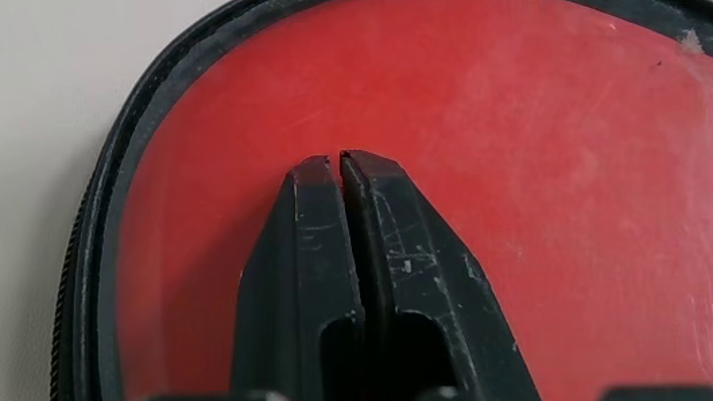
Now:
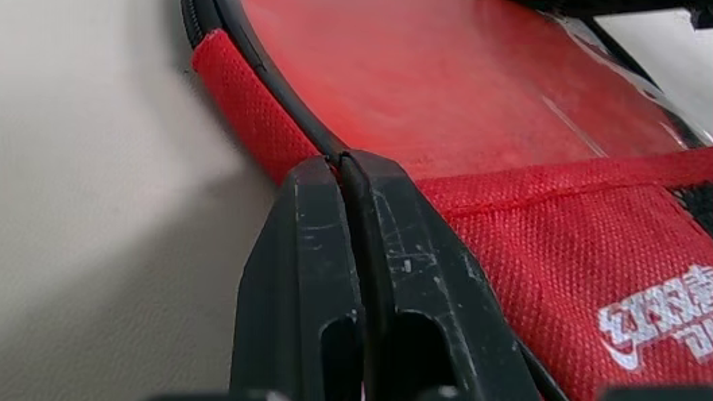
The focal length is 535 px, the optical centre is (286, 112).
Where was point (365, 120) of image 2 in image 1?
[316, 67]
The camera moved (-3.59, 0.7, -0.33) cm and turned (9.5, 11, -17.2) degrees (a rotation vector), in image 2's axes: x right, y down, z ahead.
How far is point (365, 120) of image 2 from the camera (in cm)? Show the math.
Match in image 1: (316, 67)
Lens distortion: small
Without the rotation = (316, 67) rotated by (-9.5, -11, 17.2) degrees = (213, 150)
Disparity in x = 213 - 365 = -152 px
Pixels from centre = 213 - 286 = -73 px
Depth = (focal length * move right - pixels from centre * move ahead) / disparity = (535 * (-3.59) - (-73) * (-0.33)) / (-152) = (-1920.65 - 24.09) / (-152) = -1944.74 / (-152) = 12.8 cm
